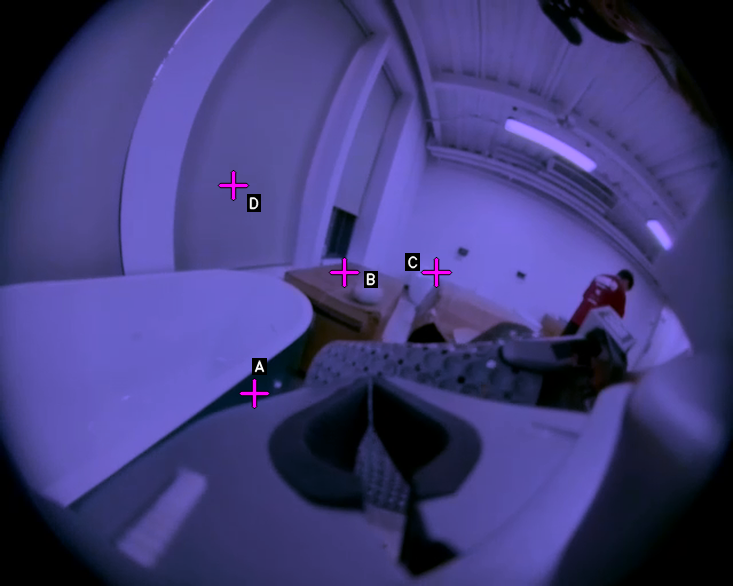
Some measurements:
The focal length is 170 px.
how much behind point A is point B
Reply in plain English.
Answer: My estimate is 73.1 cm.
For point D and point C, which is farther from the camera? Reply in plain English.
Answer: Point C, I'd say.
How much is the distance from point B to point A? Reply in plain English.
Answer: Roughly 81.5 cm.
